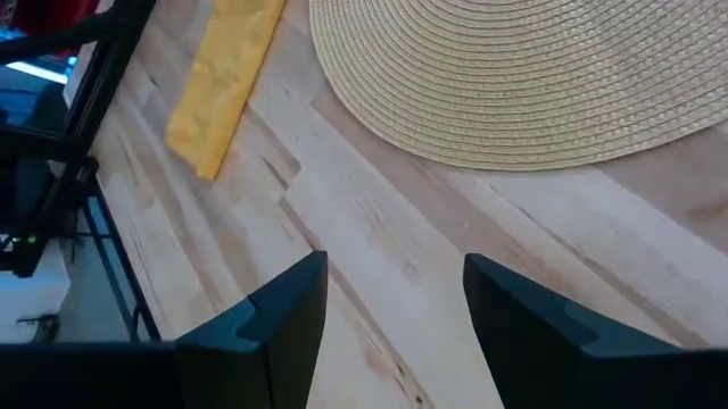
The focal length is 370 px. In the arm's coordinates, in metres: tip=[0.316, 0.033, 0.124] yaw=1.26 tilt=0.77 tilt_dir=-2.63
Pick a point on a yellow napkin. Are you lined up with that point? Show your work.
Yellow napkin: at (243, 18)
Going straight down, the gripper lands at: (513, 263)
Error right in the image ~ -0.246 m
Error up in the image ~ 0.243 m
Image right, in the arm's axes = (cos(yaw), sin(yaw)) = (cos(1.26), sin(1.26)) = (0.306, 0.952)
Image up, in the arm's axes = (-sin(yaw), cos(yaw)) = (-0.952, 0.306)
Move = error right * image right + error up * image up = -0.246 * (0.306, 0.952) + 0.243 * (-0.952, 0.306) = (-0.307, -0.160) m
Target = tip + move = (0.316, 0.033) + (-0.307, -0.160) = (0.009, -0.127) m
Distance to move = sqrt((-0.307)**2 + (-0.160)**2) = 0.346 m
Lined up (within 0.02 m)? 0.346 >= 0.02, so no
